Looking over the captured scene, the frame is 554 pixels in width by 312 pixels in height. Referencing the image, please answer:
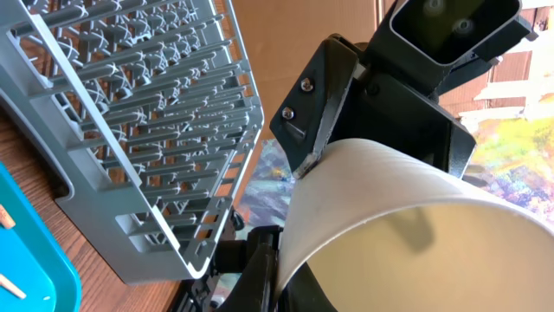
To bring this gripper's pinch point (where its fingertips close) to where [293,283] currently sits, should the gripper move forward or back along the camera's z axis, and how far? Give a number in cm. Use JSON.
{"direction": "back", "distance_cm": 2.9}

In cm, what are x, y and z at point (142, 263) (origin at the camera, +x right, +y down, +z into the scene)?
(-16.2, 12.8, 33.5)

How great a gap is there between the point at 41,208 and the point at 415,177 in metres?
0.34

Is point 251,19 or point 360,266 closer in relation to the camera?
point 360,266

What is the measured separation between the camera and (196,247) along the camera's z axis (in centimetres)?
38.1

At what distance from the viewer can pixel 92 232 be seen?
12.26 inches

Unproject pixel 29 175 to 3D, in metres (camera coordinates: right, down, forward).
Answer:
(-0.243, 0.018, 0.272)

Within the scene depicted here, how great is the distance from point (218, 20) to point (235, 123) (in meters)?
0.23

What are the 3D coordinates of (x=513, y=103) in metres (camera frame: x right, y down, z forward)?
(0.741, -0.168, 0.874)

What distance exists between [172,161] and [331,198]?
1.377 ft

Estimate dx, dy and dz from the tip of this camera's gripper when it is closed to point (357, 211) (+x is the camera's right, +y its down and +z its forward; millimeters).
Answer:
(21, -20, -25)

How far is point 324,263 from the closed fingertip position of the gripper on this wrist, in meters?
0.04

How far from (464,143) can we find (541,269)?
79mm

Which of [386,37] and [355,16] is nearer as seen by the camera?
[386,37]

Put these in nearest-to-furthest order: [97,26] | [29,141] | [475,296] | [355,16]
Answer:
1. [475,296]
2. [29,141]
3. [97,26]
4. [355,16]

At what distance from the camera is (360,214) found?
6.8 centimetres

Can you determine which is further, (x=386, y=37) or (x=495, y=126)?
(x=495, y=126)

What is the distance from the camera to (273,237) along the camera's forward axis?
1.624ft

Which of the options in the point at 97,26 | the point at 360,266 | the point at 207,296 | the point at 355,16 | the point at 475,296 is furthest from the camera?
the point at 355,16

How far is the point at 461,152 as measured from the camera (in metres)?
0.15

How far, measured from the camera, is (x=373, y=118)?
0.16 meters

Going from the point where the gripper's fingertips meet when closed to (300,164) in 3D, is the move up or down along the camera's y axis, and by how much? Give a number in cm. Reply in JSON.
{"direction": "up", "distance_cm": 3.0}

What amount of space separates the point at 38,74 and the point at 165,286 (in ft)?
1.10

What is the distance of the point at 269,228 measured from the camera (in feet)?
1.76

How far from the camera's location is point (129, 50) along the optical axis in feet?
1.28

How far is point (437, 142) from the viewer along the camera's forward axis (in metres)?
0.16

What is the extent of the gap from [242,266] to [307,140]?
1.440 ft
